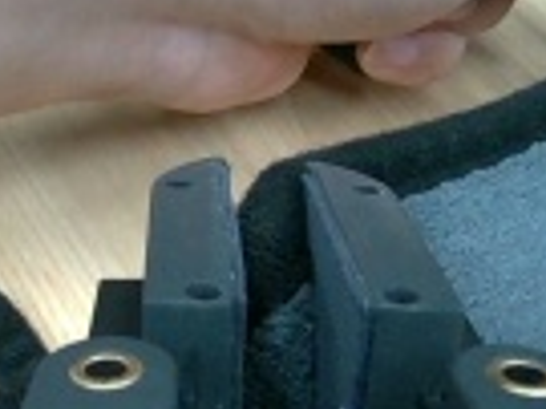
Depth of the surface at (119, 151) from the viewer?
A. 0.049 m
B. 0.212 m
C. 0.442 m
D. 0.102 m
B.
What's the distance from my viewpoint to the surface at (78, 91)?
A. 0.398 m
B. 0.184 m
B.
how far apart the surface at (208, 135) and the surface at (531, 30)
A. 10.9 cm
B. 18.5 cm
A.
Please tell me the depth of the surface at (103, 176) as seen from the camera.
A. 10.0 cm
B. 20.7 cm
B.
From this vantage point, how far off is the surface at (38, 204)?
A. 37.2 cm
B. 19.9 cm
B.
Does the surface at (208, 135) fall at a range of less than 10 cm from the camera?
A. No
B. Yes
A.
